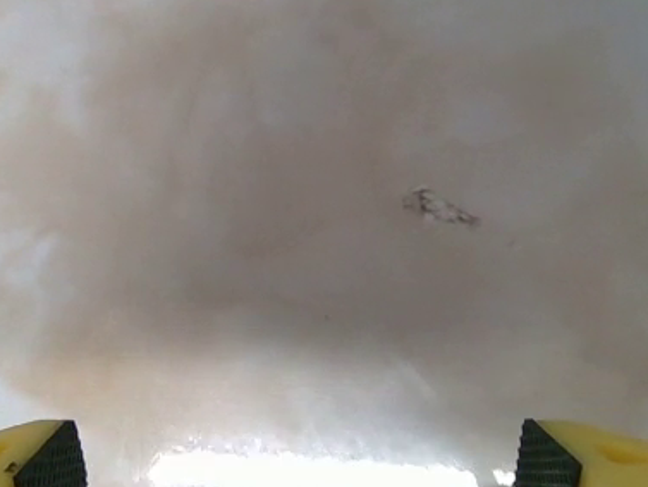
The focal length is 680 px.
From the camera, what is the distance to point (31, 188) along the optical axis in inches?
5.19

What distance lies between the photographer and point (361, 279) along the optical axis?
12.0cm

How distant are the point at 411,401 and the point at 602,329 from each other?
34 millimetres

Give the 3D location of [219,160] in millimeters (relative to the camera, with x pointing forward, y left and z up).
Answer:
(122, 19, 15)

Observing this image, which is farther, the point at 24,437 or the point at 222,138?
the point at 222,138

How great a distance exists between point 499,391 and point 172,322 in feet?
0.199

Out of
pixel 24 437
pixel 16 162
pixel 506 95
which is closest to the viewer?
pixel 24 437

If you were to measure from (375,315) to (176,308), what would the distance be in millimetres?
38

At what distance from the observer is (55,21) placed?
0.125m

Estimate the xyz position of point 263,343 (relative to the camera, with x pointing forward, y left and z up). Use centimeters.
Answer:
(12.6, 1.1, -1.8)

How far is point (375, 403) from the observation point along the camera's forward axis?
123mm

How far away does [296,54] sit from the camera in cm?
11.6

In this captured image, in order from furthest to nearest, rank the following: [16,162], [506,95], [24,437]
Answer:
[16,162] > [506,95] > [24,437]

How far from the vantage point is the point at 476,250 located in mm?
115

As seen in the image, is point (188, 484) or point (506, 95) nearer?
point (506, 95)

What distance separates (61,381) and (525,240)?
9.4 centimetres

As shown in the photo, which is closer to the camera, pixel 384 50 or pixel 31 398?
pixel 384 50

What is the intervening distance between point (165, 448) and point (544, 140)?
0.091m

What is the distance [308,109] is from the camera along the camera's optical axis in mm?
117

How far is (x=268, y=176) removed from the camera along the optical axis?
12.1 centimetres

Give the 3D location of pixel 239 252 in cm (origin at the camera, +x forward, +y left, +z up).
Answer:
(12.4, 1.6, -0.1)

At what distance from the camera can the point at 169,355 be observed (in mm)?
131

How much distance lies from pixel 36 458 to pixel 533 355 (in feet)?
0.256
